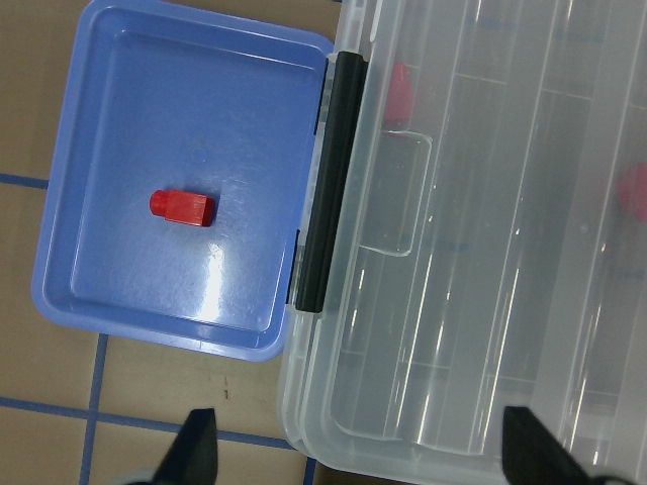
| approach-axis distance from the gripper tips to the blue tray at pixel (192, 100) | 34.7 centimeters |
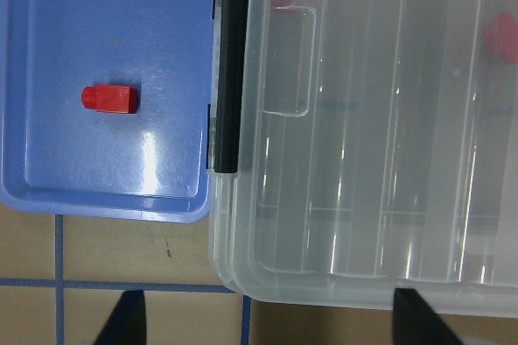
| approach-axis distance from the gripper tips to the blue tray at pixel (96, 10) | 34.2 centimeters |
